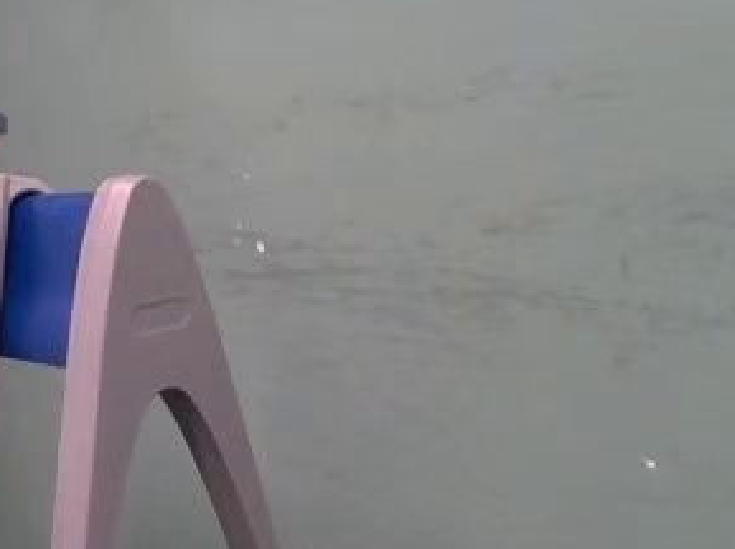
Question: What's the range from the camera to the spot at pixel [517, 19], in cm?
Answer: 66.7 centimetres

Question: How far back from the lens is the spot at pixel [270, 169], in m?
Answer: 0.803 metres

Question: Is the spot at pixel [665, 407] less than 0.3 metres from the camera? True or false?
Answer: False

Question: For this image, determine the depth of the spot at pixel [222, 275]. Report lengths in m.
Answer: 0.851 metres

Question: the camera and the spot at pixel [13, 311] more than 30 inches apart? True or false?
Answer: False

